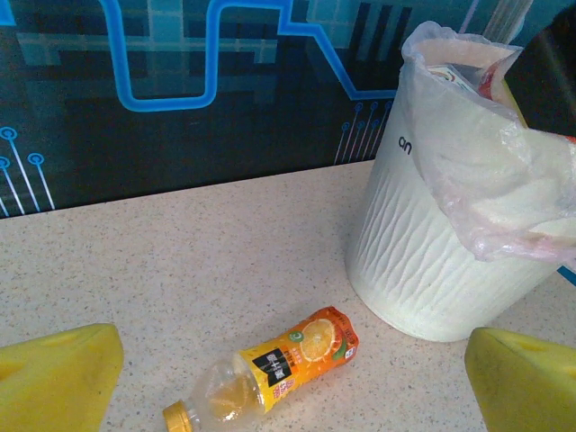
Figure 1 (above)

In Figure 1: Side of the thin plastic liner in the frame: right.
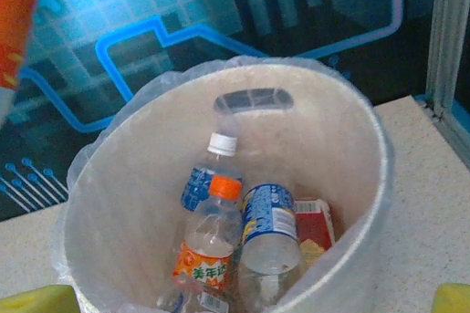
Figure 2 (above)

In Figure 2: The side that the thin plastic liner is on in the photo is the left.
